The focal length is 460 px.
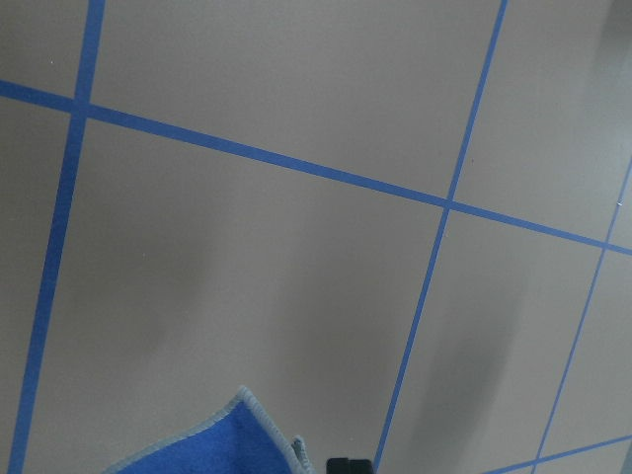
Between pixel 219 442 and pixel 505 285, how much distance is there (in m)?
0.51

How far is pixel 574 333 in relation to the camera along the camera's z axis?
0.78 meters

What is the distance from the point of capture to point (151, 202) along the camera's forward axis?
0.36 m

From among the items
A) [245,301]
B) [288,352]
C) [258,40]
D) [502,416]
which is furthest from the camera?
[502,416]

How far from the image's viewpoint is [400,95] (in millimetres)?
470

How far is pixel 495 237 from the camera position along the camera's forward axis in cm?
60.4

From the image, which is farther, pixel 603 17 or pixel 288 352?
pixel 603 17

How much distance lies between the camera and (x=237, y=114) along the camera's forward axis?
38.4 cm

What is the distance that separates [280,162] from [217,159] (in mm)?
59

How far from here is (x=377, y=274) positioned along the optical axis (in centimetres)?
50.8

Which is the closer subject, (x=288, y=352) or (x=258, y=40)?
(x=258, y=40)

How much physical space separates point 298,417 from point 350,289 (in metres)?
0.15

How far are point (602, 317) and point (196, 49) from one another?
81.6 cm

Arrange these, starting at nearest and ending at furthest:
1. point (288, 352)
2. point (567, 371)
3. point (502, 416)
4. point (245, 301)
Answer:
point (245, 301) < point (288, 352) < point (502, 416) < point (567, 371)

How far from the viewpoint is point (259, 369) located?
45.2cm

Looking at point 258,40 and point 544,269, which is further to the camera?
point 544,269

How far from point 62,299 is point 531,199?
569 millimetres

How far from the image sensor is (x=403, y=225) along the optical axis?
51.2 cm

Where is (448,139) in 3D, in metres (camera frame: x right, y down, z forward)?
(0.149, -0.113, 0.519)

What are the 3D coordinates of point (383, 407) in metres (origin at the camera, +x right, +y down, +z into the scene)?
(0.082, 0.205, 0.562)

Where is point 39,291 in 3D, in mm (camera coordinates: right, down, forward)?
(-202, 38, 336)

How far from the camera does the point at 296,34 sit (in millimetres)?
396

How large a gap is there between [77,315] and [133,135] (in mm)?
144
